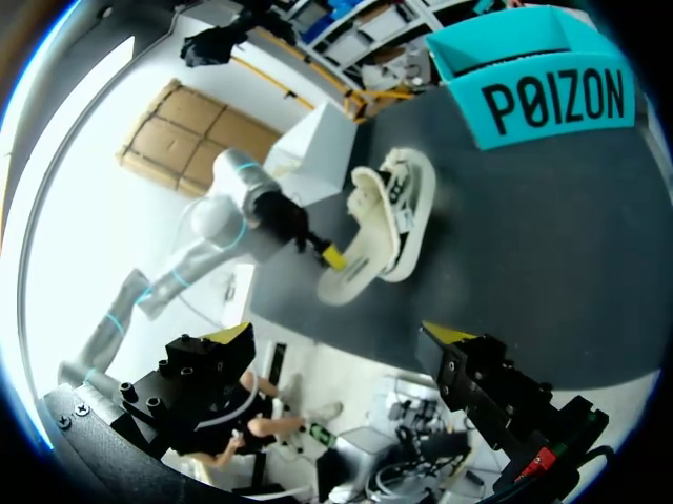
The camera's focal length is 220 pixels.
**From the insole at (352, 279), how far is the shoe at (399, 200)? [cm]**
About 14.3 centimeters.

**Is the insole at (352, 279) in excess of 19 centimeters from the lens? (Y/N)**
Y

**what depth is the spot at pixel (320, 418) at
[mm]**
Around 1135 millimeters.

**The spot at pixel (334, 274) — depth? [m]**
About 0.345 meters from the camera.

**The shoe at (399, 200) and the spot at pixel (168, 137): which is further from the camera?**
The spot at pixel (168, 137) is the farther one.

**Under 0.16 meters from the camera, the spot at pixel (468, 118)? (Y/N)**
N

